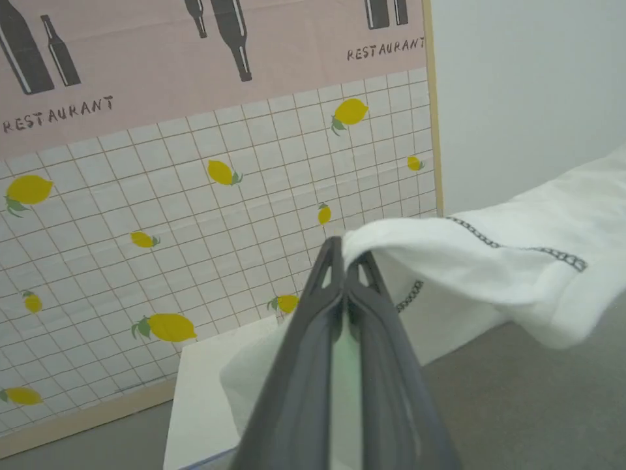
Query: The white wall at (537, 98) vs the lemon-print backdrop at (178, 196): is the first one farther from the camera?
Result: yes
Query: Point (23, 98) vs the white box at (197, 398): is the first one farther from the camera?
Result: no
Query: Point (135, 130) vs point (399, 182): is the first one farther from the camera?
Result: no
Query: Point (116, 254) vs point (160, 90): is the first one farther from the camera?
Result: yes
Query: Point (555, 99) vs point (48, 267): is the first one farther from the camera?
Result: yes
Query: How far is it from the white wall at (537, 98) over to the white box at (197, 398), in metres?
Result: 1.161
